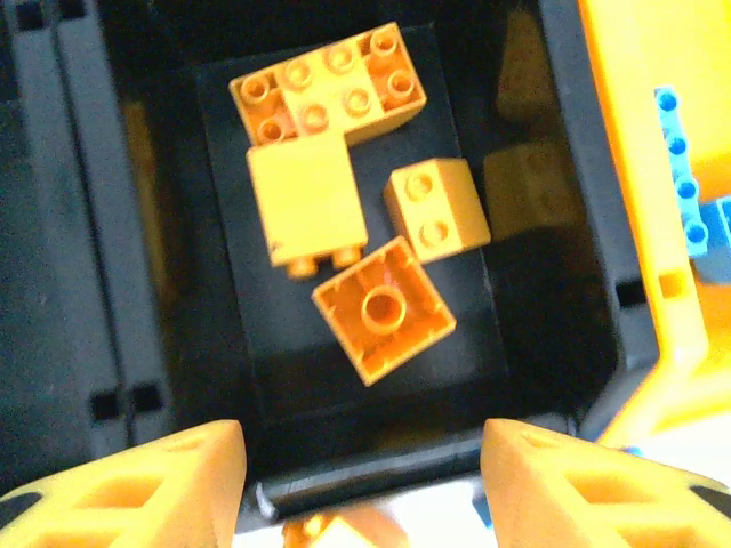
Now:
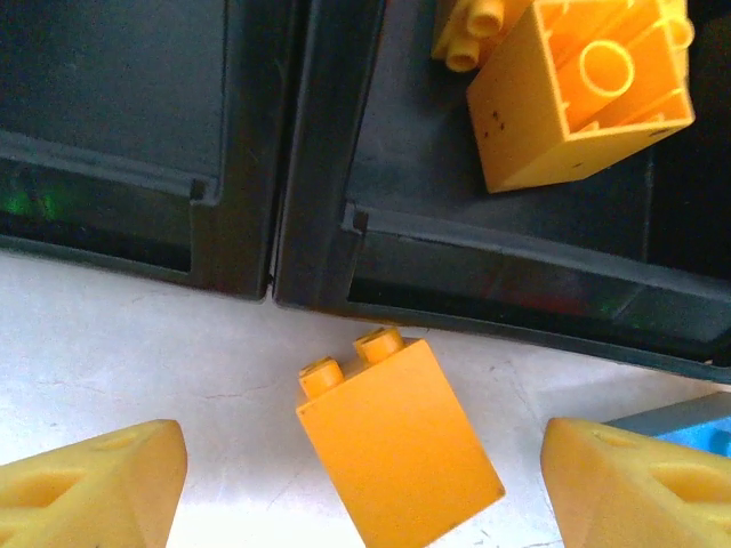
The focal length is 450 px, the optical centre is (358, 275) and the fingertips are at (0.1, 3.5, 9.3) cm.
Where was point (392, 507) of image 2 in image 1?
out of view
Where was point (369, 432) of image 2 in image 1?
out of view
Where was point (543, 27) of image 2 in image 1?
[326, 309]
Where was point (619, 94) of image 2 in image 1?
[397, 329]
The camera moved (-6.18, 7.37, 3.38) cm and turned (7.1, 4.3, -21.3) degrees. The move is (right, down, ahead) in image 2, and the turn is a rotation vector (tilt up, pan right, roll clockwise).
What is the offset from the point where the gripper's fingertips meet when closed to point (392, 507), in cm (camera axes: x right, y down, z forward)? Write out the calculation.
Match in image 1: out of view, so can't triangulate
Depth by eye ≈ 9.2 cm
Right of the camera = (x - centre x) * depth / focal length = (392 - 358) * 9.2 / 450 = 0.7 cm
Down from the camera = (y - centre y) * depth / focal length = (507 - 275) * 9.2 / 450 = 4.7 cm
From the fingertips = (right, down, depth) - fingertips = (0.7, 4.7, 9.2) - (0.1, 3.5, 9.3) = (0.6, 1.2, -0.1) cm
If I closed now, would that point be between the fingertips? maybe
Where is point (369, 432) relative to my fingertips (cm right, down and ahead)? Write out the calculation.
Match in image 1: out of view, so can't triangulate
Depth by eye ≈ 9.3 cm
Right of the camera = (x - centre x) * depth / focal length = (369 - 358) * 9.3 / 450 = 0.2 cm
Down from the camera = (y - centre y) * depth / focal length = (432 - 275) * 9.3 / 450 = 3.2 cm
From the fingertips = (right, down, depth) - fingertips = (0.2, 3.2, 9.3) - (0.1, 3.5, 9.3) = (0.1, -0.3, 0.0) cm
If I closed now, would that point be between the fingertips? yes
